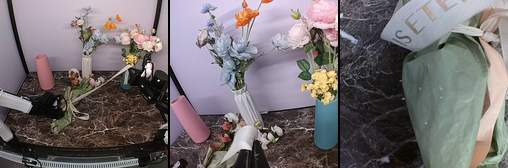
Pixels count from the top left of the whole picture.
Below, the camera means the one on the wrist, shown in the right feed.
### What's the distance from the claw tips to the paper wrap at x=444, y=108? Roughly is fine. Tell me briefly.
About 0.06 meters from the paper wrap at x=444, y=108.

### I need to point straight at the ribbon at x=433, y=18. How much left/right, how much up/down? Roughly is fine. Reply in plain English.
0.01 meters to the left and 0.09 meters up in the gripper frame.

